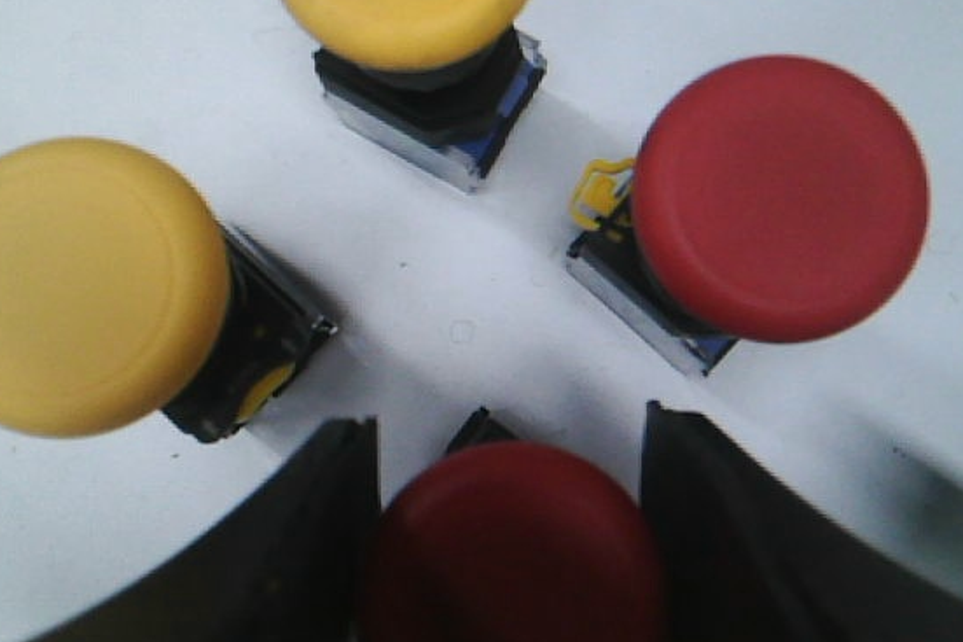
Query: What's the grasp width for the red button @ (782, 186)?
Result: 3.8 cm
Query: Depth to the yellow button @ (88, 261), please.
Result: 10.8 cm
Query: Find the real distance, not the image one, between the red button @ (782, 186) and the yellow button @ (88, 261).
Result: 8.8 cm
